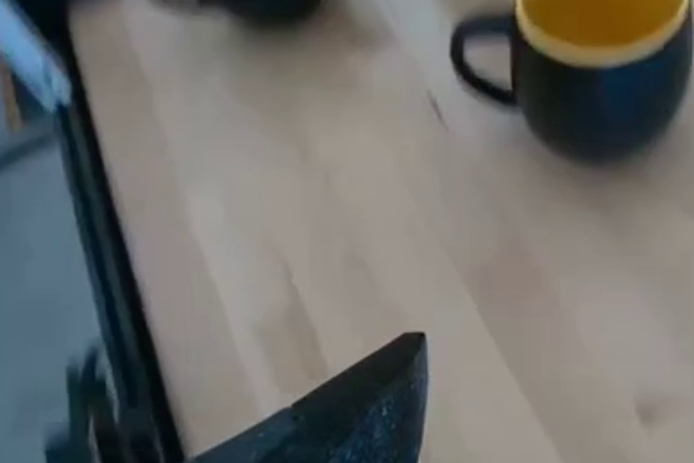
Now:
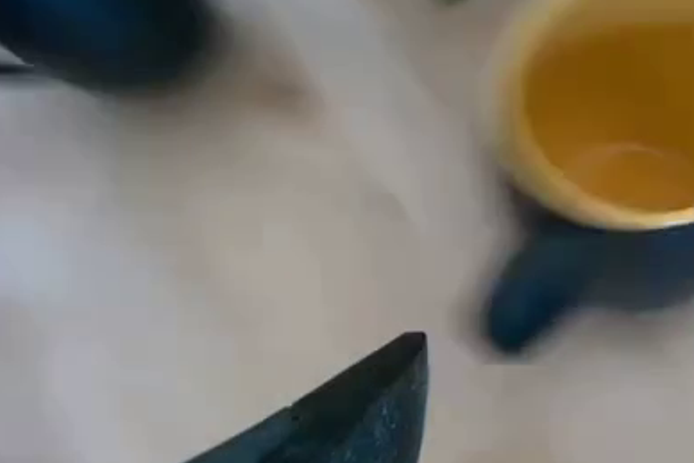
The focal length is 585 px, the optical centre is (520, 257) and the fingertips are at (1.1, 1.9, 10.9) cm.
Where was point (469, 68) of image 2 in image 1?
[493, 5]
